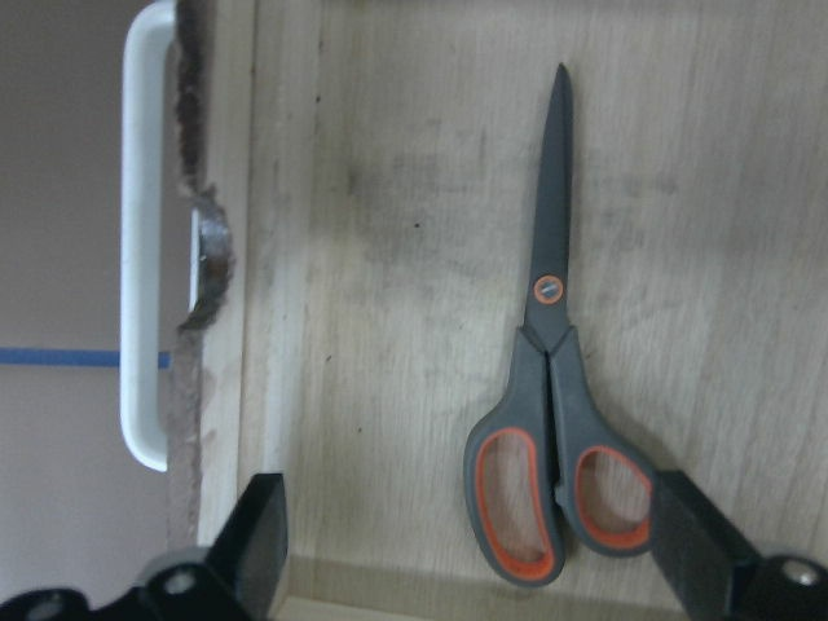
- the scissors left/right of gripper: Right.
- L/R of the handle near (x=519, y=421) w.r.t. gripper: Right.
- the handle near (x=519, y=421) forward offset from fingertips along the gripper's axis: 6.2 cm.
